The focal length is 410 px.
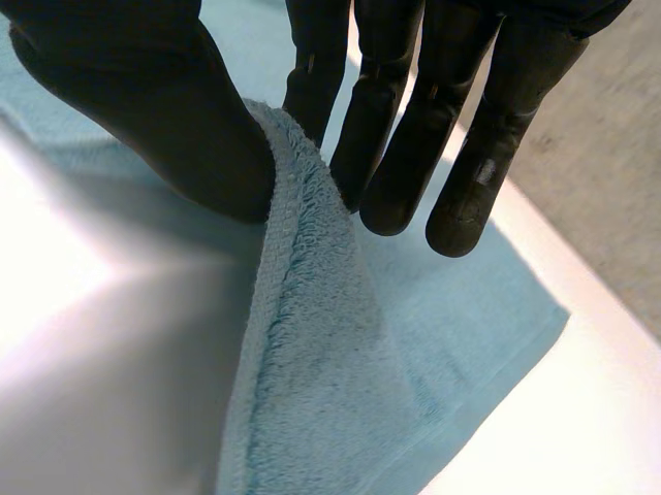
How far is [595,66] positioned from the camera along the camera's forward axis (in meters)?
0.541

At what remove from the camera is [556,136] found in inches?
23.14

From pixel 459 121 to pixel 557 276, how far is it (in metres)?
0.288

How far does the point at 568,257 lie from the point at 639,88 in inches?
9.27

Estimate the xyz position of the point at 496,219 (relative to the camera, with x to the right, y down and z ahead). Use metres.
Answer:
(0.220, -0.033, 0.527)

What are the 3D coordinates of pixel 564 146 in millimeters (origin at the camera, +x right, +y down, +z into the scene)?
(344, -141, 585)

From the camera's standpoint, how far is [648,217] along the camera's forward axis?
544mm

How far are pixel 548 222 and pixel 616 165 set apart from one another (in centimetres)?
11.4

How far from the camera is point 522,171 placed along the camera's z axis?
2.054 ft

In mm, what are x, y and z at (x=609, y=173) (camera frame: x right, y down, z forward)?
(392, -98, 558)

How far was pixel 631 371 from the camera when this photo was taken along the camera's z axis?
0.488 meters

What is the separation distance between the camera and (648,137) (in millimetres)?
525

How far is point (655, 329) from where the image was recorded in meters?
0.568

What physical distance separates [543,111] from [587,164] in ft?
0.320

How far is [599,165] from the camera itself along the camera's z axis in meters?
0.564

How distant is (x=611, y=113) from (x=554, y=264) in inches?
8.57

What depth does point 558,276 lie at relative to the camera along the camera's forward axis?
530 millimetres

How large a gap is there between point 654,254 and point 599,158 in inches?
5.90
